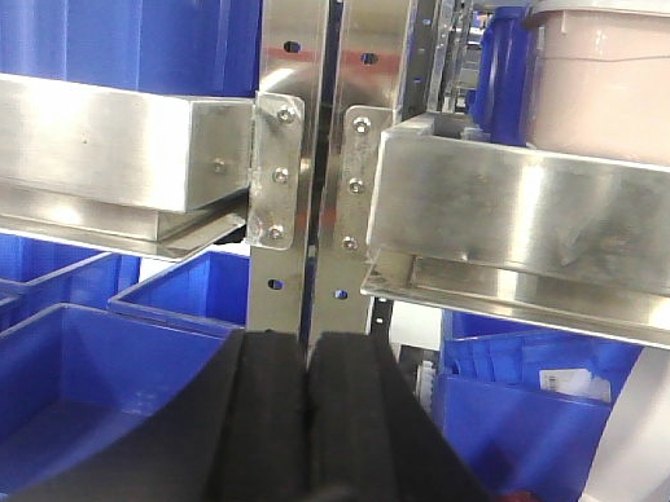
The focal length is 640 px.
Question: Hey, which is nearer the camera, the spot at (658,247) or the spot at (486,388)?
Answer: The spot at (658,247).

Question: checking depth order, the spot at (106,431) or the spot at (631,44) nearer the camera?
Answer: The spot at (631,44).

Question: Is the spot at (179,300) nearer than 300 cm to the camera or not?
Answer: Yes.

